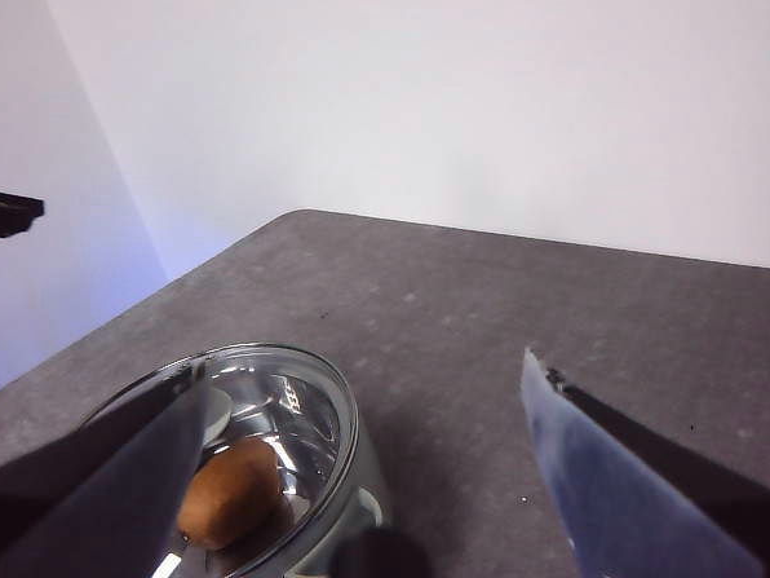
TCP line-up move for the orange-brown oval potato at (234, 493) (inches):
left by 4, then down by 9
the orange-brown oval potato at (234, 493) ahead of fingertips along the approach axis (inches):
9
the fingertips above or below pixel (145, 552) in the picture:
above
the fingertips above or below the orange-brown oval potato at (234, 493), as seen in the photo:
above
